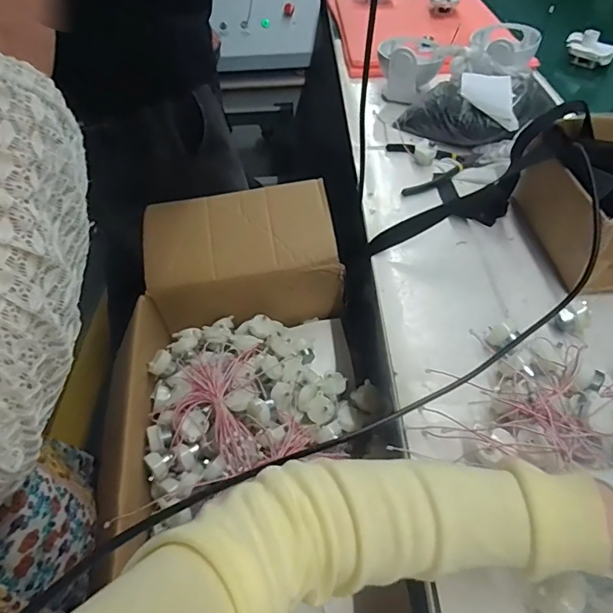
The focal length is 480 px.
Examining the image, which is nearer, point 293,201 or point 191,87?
point 191,87

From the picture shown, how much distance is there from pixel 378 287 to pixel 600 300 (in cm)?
24.2

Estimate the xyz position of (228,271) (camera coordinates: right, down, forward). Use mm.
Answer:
(-104, -47, 649)

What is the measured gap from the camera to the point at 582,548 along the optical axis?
0.872ft

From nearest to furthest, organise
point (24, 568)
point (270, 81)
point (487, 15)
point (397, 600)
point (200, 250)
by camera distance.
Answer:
point (24, 568) < point (397, 600) < point (200, 250) < point (487, 15) < point (270, 81)

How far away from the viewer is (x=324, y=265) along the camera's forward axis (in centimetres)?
65.8

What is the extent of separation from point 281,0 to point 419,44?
2.033ft

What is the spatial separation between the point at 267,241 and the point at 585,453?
44.5cm

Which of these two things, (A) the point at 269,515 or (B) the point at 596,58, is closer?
(A) the point at 269,515

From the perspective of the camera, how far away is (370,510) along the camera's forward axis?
281mm

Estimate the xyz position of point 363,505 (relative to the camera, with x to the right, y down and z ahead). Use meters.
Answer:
(0.034, 0.118, 0.283)

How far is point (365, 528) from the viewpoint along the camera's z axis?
27.7 centimetres

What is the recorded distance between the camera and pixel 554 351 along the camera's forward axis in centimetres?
43.6

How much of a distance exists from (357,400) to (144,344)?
27.9 centimetres

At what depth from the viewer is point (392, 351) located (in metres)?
0.49

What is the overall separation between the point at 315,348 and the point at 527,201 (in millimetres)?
343

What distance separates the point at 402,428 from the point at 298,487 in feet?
0.54

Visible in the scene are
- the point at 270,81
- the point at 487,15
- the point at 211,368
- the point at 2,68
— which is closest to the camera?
the point at 2,68

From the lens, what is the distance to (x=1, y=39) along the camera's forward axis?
0.26m

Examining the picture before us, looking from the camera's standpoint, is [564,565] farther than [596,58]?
No

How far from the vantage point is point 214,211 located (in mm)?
673

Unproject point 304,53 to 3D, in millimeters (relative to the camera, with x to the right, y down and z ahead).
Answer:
(-6, -709, 1353)

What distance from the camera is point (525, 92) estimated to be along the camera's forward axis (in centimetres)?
68.9
